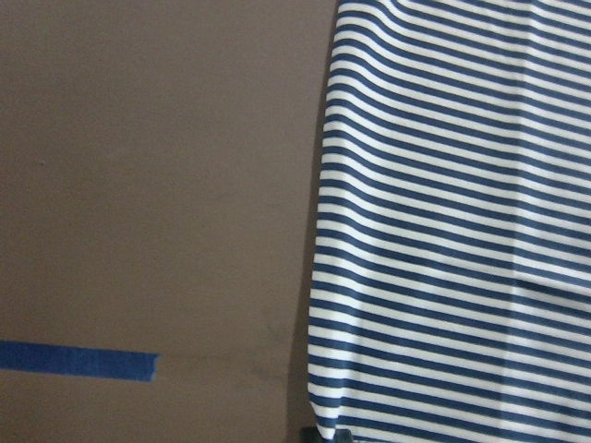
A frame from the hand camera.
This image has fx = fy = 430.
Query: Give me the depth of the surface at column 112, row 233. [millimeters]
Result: about 167 mm
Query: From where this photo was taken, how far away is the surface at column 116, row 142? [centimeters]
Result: about 17.2 cm
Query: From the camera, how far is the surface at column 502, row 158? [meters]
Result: about 0.187 m
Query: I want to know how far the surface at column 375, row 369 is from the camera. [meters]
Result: about 0.168 m
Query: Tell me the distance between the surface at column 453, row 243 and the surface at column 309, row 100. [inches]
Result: about 3.3 in
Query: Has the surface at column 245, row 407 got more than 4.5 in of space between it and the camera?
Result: yes
